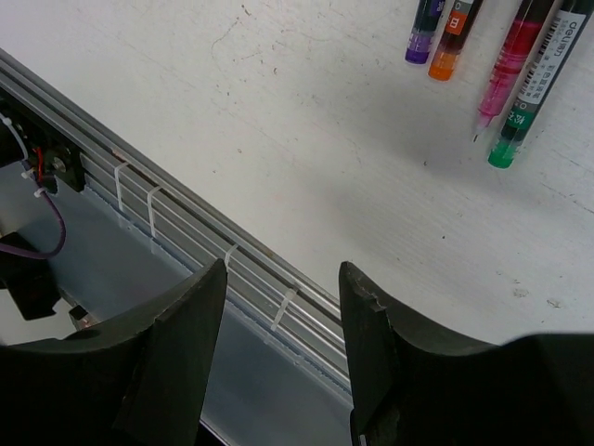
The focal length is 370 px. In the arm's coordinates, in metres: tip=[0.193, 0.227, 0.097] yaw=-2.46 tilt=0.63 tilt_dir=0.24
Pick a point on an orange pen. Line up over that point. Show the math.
Orange pen: at (448, 44)
Where the gripper would land: (369, 184)
Offset right in the picture ≈ 0.029 m
Offset up in the picture ≈ 0.077 m
Picture right, in the arm's axes = (cos(yaw), sin(yaw)) = (cos(-2.46), sin(-2.46)) = (-0.777, -0.630)
Picture up, in the arm's axes = (-sin(yaw), cos(yaw)) = (0.630, -0.777)
Move = offset right · picture right + offset up · picture up = 0.029 · (-0.777, -0.630) + 0.077 · (0.630, -0.777) = (0.026, -0.078) m
New position = tip + move = (0.193, 0.227) + (0.026, -0.078) = (0.219, 0.149) m
Distance to move = √(0.026² + (-0.078)²) = 0.082 m
Lined up already (within 0.02 m)? 0.082 ≥ 0.02, so no
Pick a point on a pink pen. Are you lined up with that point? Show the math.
Pink pen: at (518, 50)
Where the gripper would land: (369, 184)
Offset right in the picture ≈ 0.054 m
Offset up in the picture ≈ 0.077 m
Picture right, in the arm's axes = (cos(yaw), sin(yaw)) = (cos(-2.46), sin(-2.46)) = (-0.777, -0.630)
Picture up, in the arm's axes = (-sin(yaw), cos(yaw)) = (0.630, -0.777)
Move = offset right · picture right + offset up · picture up = 0.054 · (-0.777, -0.630) + 0.077 · (0.630, -0.777) = (0.007, -0.094) m
New position = tip + move = (0.193, 0.227) + (0.007, -0.094) = (0.200, 0.133) m
Distance to move = √(0.007² + (-0.094)²) = 0.094 m
Lined up (within 0.02 m)? 0.094 ≥ 0.02, so no
